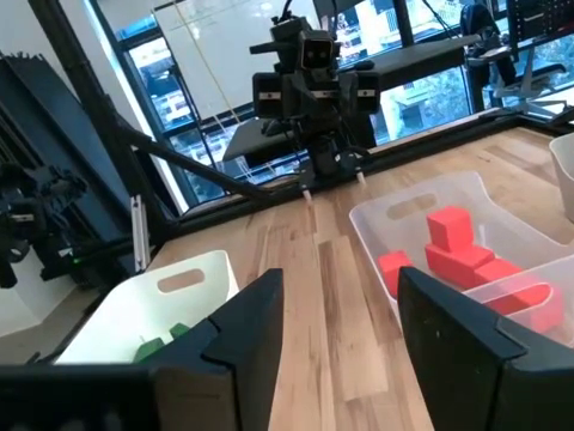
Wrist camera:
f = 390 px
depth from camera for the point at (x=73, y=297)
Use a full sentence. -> In camera coordinates, the point at (x=73, y=297) has a depth of 3207 millimeters.
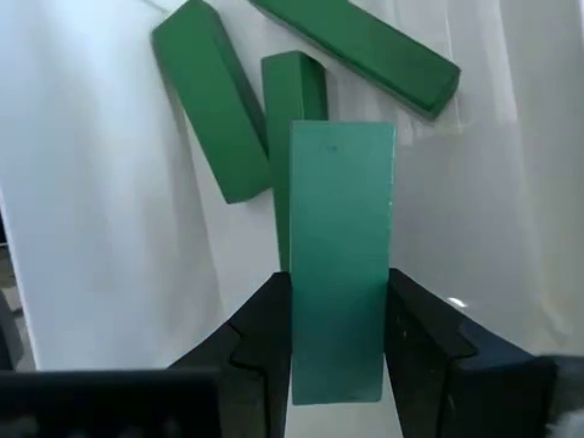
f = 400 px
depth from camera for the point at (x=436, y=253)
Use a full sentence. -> In camera coordinates, the point at (x=436, y=253) has a depth of 141 millimeters.
